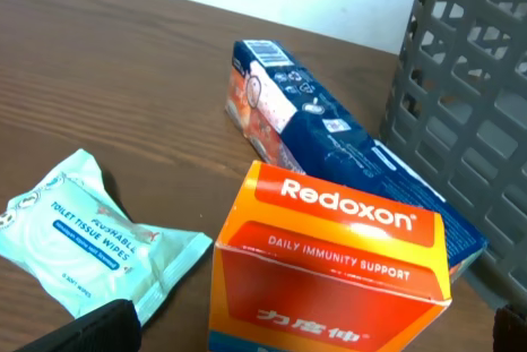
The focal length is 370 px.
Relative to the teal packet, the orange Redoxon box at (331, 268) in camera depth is closer.
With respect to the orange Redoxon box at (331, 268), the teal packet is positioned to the left in the frame.
